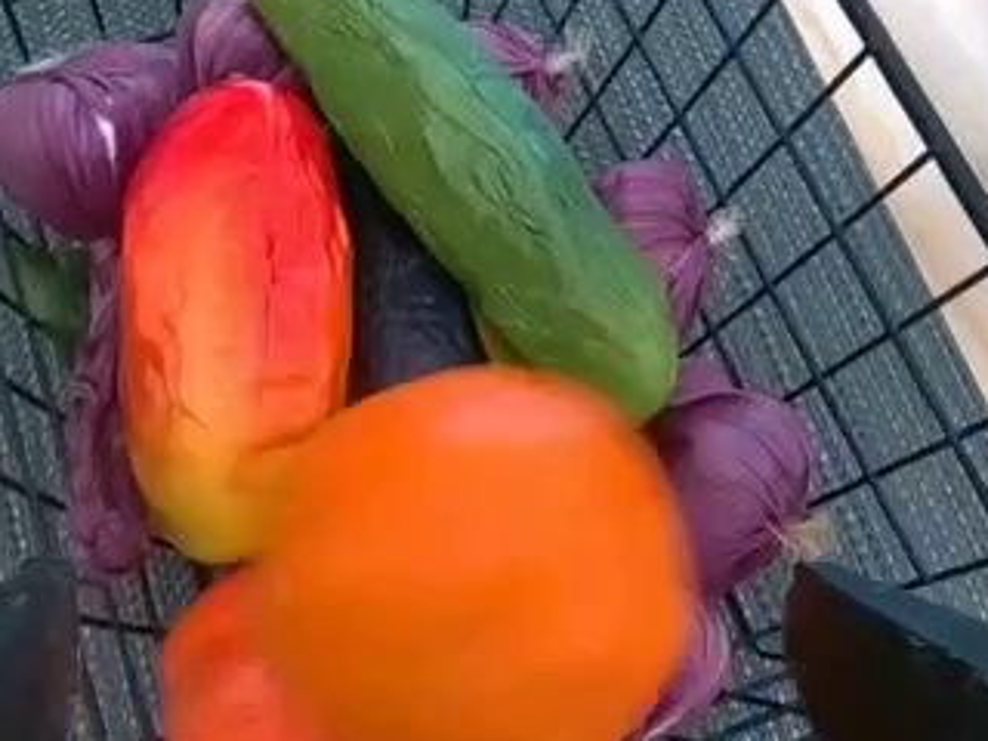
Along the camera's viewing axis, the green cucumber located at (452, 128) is 223 mm out.
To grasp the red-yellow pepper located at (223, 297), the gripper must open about 55 mm.
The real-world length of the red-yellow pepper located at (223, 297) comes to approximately 120 mm.
